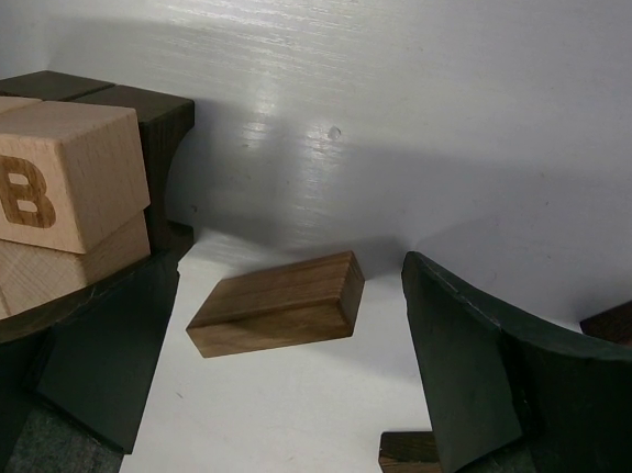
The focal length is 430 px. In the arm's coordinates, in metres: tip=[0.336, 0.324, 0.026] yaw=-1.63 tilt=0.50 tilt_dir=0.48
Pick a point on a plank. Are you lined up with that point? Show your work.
Plank: pixel (279, 303)
Going straight down, the gripper lands at: (298, 244)
Gap right in the image ~ 0.000 m
Gap up in the image ~ -0.008 m
Image right, in the arm's axes = (cos(yaw), sin(yaw)) = (cos(-1.63), sin(-1.63)) = (-0.059, -0.998)
Image up, in the arm's axes = (-sin(yaw), cos(yaw)) = (0.998, -0.059)
Move = gap right * image right + gap up * image up = 0.000 * (-0.059, -0.998) + (-0.008) * (0.998, -0.059) = (-0.008, 0.000) m
Target = tip + move = (0.336, 0.324) + (-0.008, 0.000) = (0.328, 0.324) m
Length of the move = sqrt((-0.008)**2 + 0.000**2) = 0.008 m
Lined up (within 0.02 m)? 0.008 < 0.02, so yes
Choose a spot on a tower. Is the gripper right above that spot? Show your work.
Tower: pixel (54, 188)
Going straight down, the gripper lands at: (298, 244)
Gap right in the image ~ -0.040 m
Gap up in the image ~ 0.043 m
Image right, in the arm's axes = (cos(yaw), sin(yaw)) = (cos(-1.63), sin(-1.63)) = (-0.059, -0.998)
Image up, in the arm's axes = (-sin(yaw), cos(yaw)) = (0.998, -0.059)
Move = gap right * image right + gap up * image up = -0.040 * (-0.059, -0.998) + 0.043 * (0.998, -0.059) = (0.045, 0.037) m
Target = tip + move = (0.336, 0.324) + (0.045, 0.037) = (0.381, 0.361) m
Length of the move = sqrt(0.045**2 + 0.037**2) = 0.058 m
Lined up (within 0.02 m)? 0.058 >= 0.02, so no
